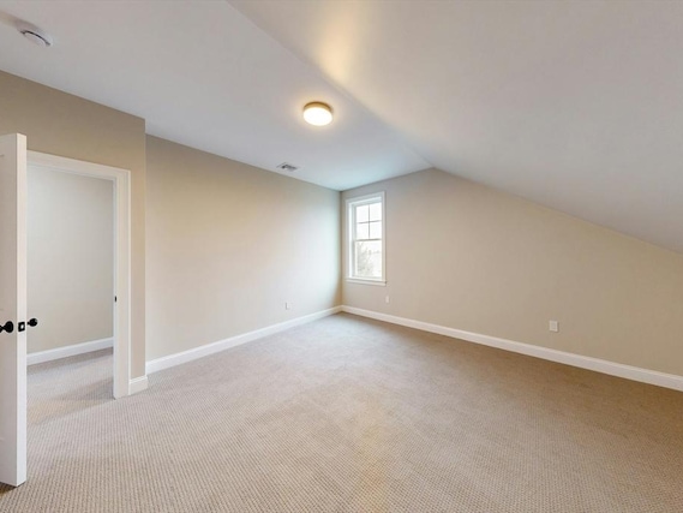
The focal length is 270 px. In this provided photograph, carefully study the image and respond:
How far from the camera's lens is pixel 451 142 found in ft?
7.20

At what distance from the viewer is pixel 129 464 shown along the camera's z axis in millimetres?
1700

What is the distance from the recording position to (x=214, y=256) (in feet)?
11.5

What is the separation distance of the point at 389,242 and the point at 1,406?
4.24 m

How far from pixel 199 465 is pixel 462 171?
3.58m

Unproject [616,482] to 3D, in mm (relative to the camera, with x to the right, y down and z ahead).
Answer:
(1531, 1253, 1425)

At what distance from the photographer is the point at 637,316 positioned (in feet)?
8.19

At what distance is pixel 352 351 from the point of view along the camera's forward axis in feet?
11.1

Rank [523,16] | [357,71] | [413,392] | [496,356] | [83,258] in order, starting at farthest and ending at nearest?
[83,258] → [496,356] → [413,392] → [357,71] → [523,16]

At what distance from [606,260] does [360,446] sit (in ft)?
9.87

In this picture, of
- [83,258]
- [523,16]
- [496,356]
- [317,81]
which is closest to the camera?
[523,16]

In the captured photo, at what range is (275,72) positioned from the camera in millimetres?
1890

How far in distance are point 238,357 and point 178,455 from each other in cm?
158

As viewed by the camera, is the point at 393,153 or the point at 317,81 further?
the point at 393,153

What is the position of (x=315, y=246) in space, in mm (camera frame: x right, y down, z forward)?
(-453, -171, 4878)

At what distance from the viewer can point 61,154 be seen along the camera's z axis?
2.20 m

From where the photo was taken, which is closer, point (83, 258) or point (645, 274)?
point (645, 274)

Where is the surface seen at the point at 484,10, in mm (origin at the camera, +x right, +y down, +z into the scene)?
(447, -765, 818)

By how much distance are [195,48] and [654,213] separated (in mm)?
3097

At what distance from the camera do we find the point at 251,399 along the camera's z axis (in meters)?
2.39

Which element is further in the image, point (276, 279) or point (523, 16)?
point (276, 279)

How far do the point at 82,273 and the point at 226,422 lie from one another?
3.18 meters

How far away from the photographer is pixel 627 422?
1.91 m
